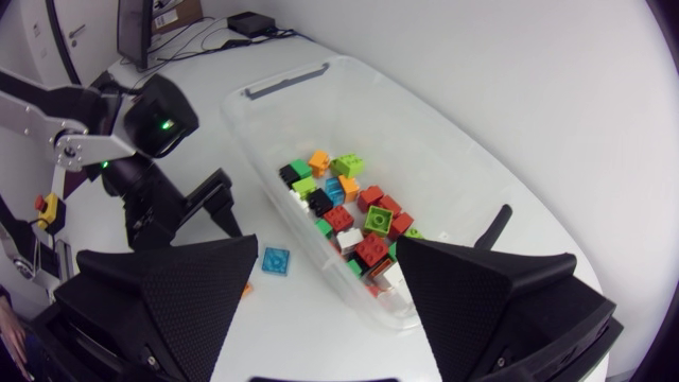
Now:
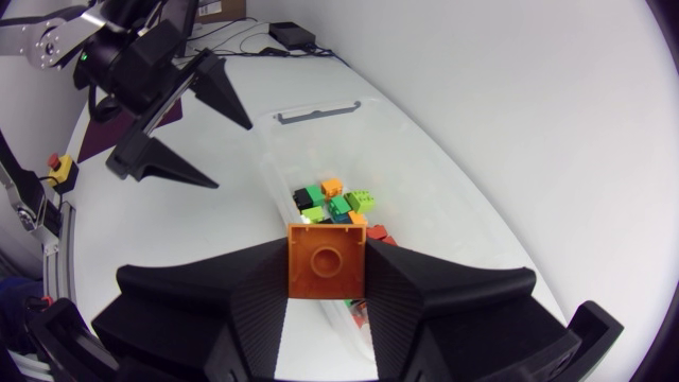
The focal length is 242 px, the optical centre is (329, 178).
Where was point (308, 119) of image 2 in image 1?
[277, 90]
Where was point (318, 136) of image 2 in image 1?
[292, 107]
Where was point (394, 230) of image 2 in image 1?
[389, 189]
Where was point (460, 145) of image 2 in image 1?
[441, 97]
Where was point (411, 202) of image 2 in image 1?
[401, 155]
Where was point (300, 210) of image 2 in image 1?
[289, 186]
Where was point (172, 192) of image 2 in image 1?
hidden
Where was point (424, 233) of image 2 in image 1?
[422, 186]
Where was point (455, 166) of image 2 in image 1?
[439, 118]
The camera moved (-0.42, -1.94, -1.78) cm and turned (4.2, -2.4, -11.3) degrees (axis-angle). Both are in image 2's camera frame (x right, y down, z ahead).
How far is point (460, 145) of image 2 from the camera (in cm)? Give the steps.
Same point in image 1: (441, 97)
Lens distortion: too large to triangulate
Depth ≈ 52.9 cm
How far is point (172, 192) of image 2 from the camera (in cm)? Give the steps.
Same point in image 1: hidden, so can't triangulate
Depth ≈ 37.9 cm
